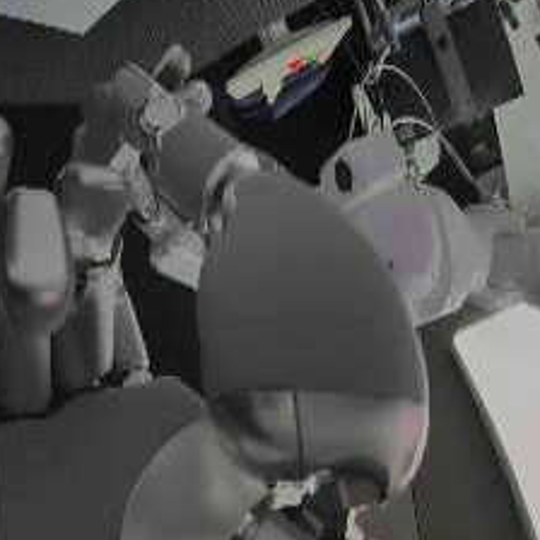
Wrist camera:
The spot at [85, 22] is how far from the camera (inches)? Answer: I'd say 9.7 inches.
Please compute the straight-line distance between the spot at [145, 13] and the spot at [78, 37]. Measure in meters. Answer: The distance is about 0.085 meters.
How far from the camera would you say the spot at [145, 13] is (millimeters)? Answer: The depth is 306 millimeters.
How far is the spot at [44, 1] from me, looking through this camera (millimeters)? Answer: It's about 179 millimeters away.
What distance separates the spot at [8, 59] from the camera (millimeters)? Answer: Around 217 millimeters.
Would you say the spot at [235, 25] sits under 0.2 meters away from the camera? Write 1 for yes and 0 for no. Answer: 0
